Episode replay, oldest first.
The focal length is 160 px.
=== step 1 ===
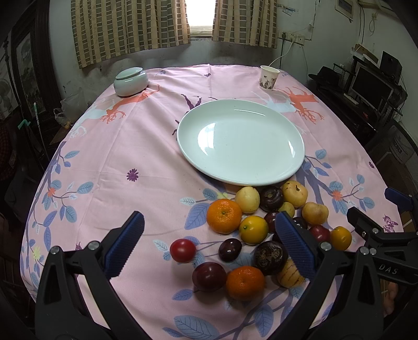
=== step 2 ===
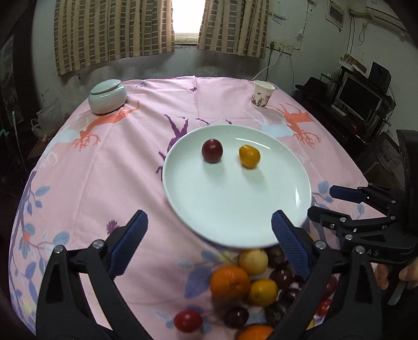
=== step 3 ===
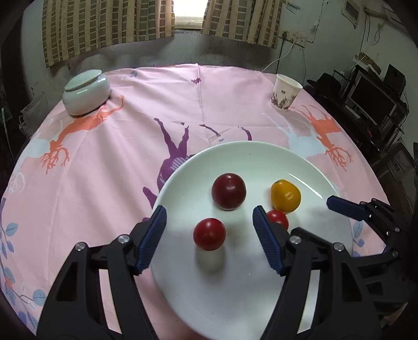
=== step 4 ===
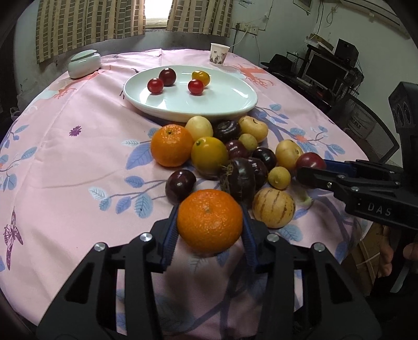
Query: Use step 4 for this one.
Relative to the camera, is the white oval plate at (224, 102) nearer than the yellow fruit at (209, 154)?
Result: No.
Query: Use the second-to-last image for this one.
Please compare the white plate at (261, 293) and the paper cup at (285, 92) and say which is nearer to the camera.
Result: The white plate.
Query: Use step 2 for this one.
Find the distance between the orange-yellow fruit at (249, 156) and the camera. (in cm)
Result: 28.3 centimeters.
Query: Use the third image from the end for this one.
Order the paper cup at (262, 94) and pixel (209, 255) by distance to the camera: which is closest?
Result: Pixel (209, 255).
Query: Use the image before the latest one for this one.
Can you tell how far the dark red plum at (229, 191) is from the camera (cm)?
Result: 16.5 centimeters.
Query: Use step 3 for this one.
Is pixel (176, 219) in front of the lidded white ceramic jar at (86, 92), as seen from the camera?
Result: Yes.
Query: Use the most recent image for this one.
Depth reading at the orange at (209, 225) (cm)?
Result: 9.1 centimeters.
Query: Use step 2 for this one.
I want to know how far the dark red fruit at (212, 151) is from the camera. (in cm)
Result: 28.1 centimeters.
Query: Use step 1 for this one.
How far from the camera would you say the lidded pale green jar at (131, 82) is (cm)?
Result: 46.5 centimeters.
